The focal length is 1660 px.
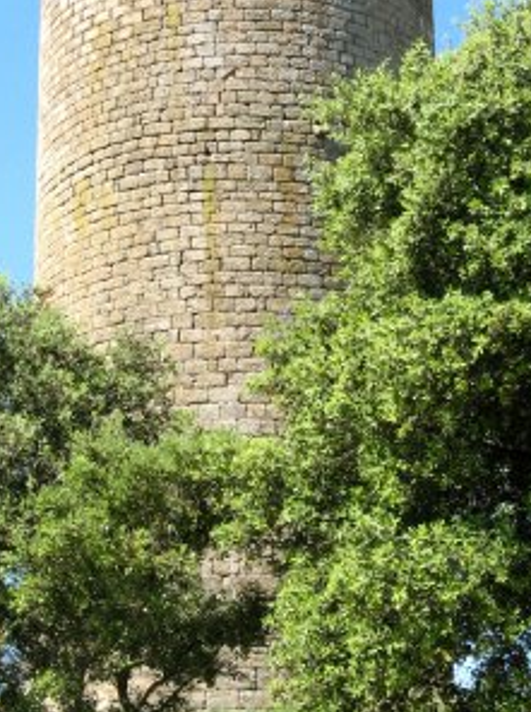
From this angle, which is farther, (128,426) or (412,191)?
(128,426)

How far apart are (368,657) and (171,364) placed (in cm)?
626

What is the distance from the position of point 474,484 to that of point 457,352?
122 centimetres

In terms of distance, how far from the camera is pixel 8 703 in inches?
523

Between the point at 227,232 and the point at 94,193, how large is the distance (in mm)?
1878

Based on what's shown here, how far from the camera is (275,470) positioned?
13783 millimetres

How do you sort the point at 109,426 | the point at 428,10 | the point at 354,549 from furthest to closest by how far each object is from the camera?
the point at 428,10, the point at 109,426, the point at 354,549

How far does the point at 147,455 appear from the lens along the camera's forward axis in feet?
45.0

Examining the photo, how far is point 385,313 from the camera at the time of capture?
43.6 ft

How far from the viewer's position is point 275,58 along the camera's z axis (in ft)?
65.8

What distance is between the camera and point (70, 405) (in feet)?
51.0

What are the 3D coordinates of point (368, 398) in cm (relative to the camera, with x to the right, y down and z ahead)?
(77, 31, 1256)

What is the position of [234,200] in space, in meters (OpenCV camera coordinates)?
(-0.37, -1.83, 19.54)

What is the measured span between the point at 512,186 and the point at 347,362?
1.88 m

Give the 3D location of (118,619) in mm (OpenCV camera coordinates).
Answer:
(-1148, 2053, 13171)

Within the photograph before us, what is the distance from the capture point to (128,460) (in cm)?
1369

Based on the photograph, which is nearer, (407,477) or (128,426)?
(407,477)

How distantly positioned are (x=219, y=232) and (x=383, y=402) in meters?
7.36

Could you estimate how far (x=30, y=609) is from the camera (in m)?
13.2

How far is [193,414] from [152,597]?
13.6 ft

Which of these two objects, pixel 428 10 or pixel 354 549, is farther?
pixel 428 10

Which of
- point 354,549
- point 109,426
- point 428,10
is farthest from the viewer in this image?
point 428,10

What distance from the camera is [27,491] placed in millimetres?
14624
